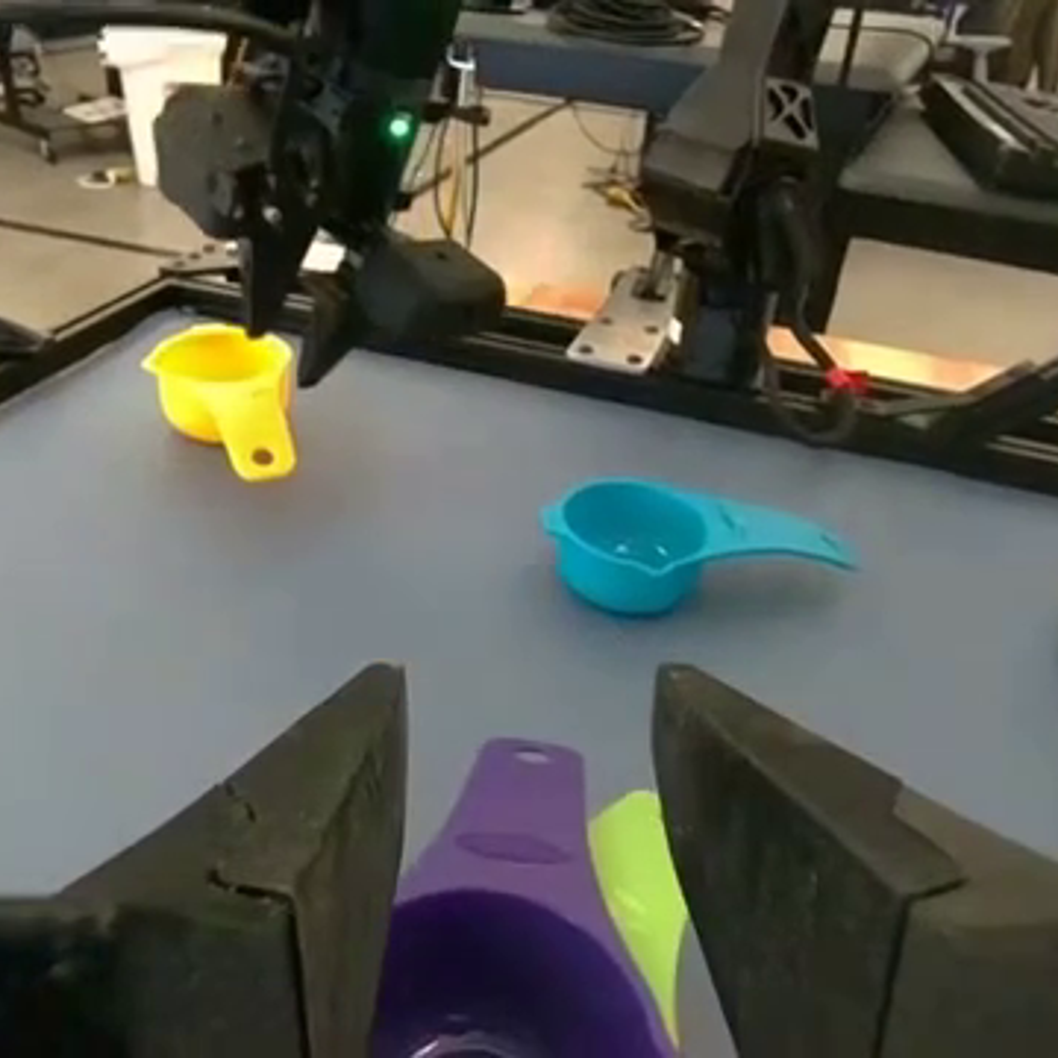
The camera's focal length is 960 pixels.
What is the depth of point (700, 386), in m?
0.557
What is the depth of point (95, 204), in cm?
376.7
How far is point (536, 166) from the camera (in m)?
4.350
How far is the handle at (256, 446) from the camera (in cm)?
47.0
